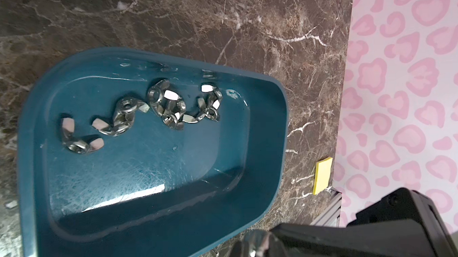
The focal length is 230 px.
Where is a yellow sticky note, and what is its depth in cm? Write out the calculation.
Position in the image: (323, 166)
Opposite edges: (319, 192), (324, 159)
Apparent span = sqrt((324 - 319)^2 + (192 - 159)^2) = 33 px
Actual span: about 8.0 cm
Depth = focal length * actual span / apparent span = 230 * 8.0 / 33 = 55.8 cm
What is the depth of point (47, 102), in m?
0.162
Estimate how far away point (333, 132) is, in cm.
59.8
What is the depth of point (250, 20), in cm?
30.7
